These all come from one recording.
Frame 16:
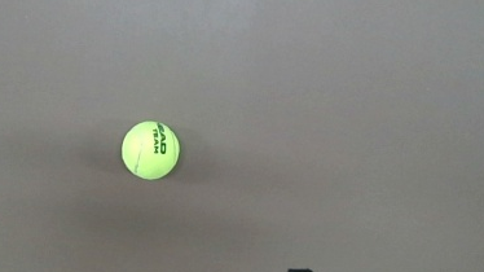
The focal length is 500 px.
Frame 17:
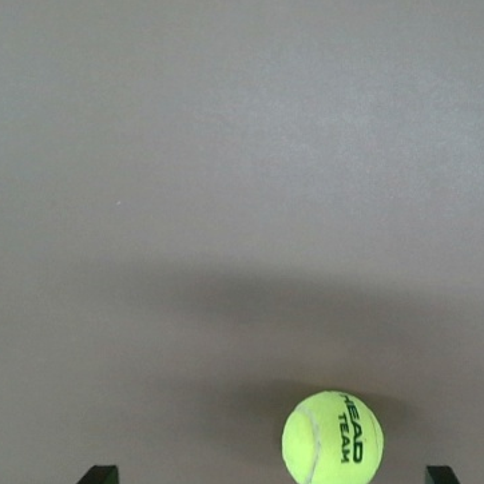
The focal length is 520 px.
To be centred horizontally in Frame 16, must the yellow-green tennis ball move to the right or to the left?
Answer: right
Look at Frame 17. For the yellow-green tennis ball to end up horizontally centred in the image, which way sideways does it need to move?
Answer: left
